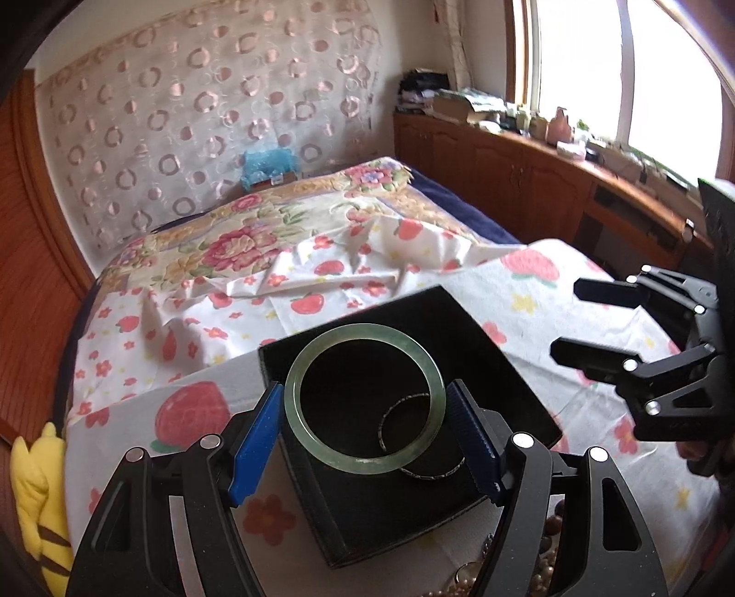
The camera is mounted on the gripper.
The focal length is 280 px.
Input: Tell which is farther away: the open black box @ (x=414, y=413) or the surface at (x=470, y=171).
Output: the surface at (x=470, y=171)
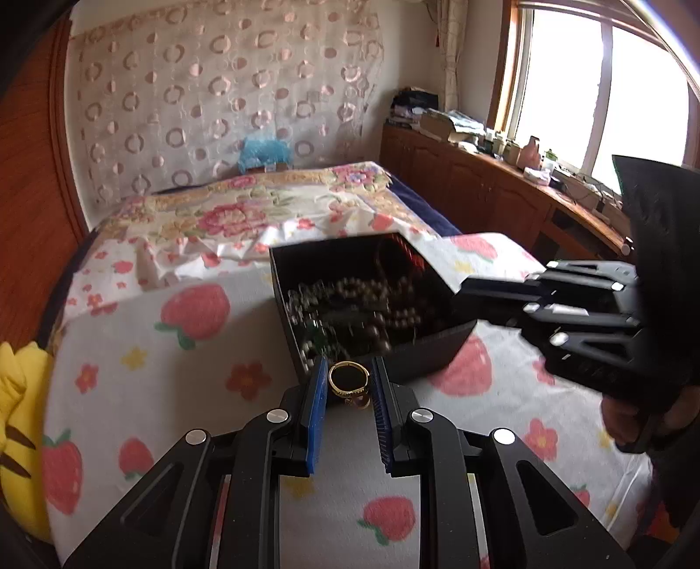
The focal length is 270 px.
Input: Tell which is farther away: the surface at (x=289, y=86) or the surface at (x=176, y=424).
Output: the surface at (x=289, y=86)
